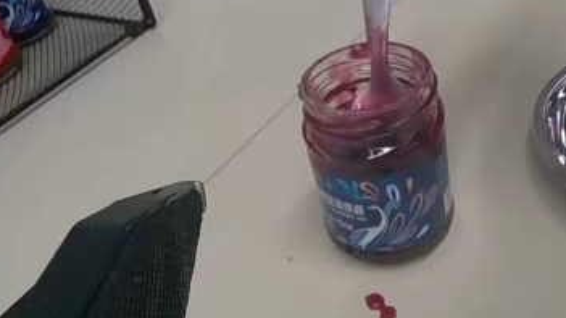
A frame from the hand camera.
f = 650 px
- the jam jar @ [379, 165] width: 5 cm
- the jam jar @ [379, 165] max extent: 9 cm
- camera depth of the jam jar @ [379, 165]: 23 cm
